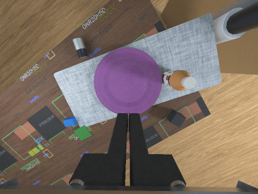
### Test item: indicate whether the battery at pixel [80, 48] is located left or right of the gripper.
Left, that's it.

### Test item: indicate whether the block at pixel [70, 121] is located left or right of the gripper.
Left, that's it.

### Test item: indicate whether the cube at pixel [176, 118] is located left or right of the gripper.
Right, that's it.

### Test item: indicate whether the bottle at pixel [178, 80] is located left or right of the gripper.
Right, that's it.

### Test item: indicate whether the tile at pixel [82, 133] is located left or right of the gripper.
Left, that's it.

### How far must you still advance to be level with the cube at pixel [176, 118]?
Still 26.7 cm.

